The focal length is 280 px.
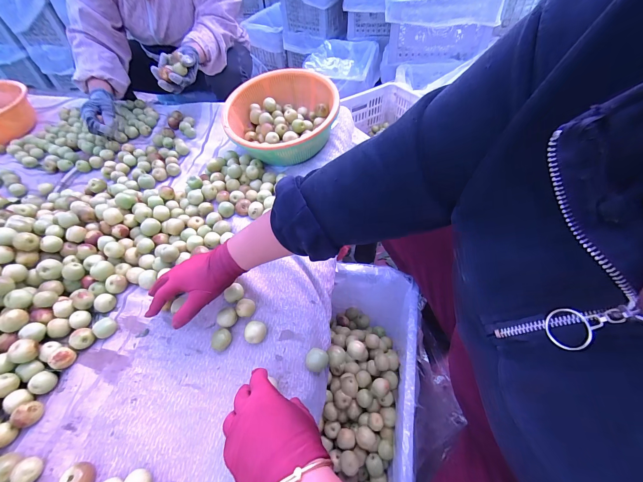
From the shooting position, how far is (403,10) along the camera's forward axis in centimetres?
131.2

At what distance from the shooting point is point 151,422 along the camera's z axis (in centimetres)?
36.4

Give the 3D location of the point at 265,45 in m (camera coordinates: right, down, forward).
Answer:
(-0.343, -1.192, 1.732)

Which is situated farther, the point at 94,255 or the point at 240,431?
the point at 94,255

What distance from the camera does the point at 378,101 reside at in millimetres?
1191

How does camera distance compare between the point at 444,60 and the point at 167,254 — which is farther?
the point at 444,60

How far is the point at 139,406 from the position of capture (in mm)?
376

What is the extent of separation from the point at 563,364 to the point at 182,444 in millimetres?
401

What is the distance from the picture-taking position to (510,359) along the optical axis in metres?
0.202

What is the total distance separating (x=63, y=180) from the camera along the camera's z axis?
2.280ft

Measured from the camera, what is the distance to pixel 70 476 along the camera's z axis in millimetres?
319

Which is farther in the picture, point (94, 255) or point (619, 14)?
point (94, 255)

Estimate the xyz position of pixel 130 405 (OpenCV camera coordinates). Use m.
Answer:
(-0.253, 0.218, 0.377)

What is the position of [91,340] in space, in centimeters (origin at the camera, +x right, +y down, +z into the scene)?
(-35.4, 15.3, 43.8)

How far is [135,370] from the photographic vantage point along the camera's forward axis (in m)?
0.409

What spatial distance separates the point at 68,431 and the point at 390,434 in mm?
475

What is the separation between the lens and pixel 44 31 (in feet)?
4.941

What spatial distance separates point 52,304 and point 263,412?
42.8 centimetres

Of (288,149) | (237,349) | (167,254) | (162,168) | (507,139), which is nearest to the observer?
(507,139)

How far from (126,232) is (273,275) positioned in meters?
0.309

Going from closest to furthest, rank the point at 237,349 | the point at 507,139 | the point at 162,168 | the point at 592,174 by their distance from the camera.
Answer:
the point at 592,174
the point at 507,139
the point at 237,349
the point at 162,168

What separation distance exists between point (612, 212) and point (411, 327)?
421 millimetres

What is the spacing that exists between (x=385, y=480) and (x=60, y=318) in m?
0.591
